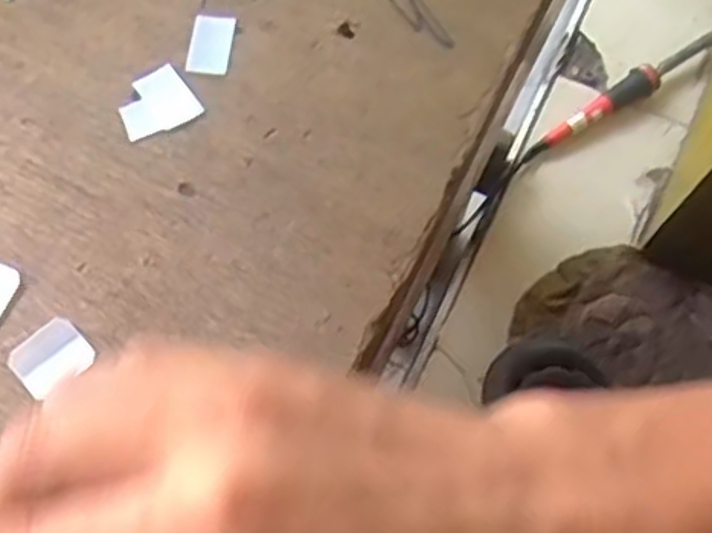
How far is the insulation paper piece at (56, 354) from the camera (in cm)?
29.8
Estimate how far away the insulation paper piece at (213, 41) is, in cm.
34.1
